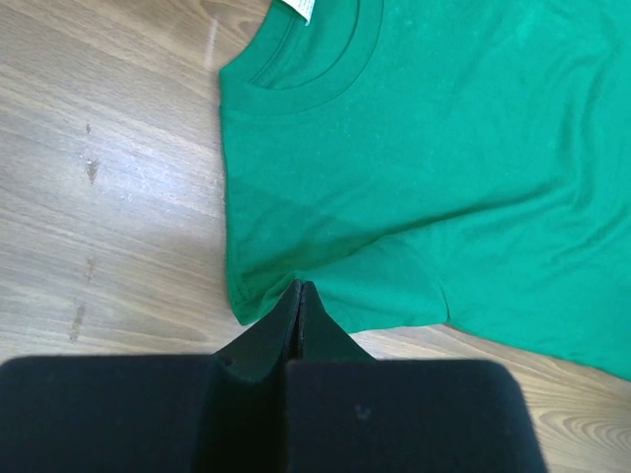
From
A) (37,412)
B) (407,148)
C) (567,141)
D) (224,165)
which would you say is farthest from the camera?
(567,141)

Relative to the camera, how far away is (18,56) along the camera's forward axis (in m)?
0.221

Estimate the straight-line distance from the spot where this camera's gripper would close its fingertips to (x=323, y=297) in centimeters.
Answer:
13.9

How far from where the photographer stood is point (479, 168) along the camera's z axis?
1.115ft

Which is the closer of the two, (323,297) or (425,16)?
(323,297)

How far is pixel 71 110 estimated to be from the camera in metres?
0.230

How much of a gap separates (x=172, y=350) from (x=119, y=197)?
105 millimetres

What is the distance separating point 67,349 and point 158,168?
12.5 centimetres

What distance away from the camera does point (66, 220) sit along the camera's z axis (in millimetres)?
231

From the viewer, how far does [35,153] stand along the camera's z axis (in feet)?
0.738

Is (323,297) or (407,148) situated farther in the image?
(407,148)

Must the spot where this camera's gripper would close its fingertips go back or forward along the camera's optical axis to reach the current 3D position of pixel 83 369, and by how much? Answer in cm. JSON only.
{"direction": "back", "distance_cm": 11.6}

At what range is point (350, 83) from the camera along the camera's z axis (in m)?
0.293

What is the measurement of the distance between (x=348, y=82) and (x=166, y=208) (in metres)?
0.163

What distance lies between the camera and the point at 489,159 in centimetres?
34.4

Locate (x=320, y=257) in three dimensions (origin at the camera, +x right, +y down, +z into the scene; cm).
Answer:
(0.2, 1.2, 28.8)

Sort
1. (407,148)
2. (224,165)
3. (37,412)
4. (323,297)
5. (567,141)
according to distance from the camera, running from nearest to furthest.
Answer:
(37,412), (224,165), (323,297), (407,148), (567,141)

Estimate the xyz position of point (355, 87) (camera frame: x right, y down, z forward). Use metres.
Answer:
(0.029, -0.118, 0.294)

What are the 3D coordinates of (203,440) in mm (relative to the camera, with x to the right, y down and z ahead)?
(-11, 19, 36)

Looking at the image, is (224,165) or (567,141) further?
(567,141)

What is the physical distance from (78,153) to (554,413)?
0.475 meters

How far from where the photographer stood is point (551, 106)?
369 millimetres

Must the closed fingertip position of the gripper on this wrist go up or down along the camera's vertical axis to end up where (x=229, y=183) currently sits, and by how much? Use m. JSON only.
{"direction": "up", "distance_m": 0.058}

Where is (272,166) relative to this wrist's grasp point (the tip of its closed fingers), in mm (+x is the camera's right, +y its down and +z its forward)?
(-26, -72, 125)

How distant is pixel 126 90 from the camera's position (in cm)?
24.1

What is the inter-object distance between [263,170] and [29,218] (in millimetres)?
145

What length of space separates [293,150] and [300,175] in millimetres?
19
